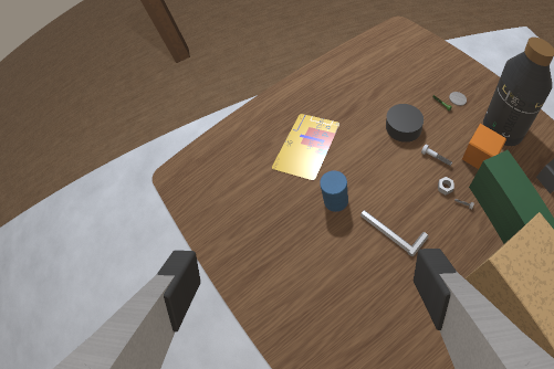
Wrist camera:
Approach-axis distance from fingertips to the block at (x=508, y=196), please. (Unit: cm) Around 14.2 cm to go.
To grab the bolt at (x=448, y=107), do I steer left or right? Right, I think.
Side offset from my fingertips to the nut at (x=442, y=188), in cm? 14.4 cm right or so.
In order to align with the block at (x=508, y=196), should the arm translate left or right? right
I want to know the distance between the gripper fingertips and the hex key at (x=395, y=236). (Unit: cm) The fingertips are 20.7 cm from the hex key at (x=395, y=236).
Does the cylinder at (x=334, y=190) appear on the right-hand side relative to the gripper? Yes
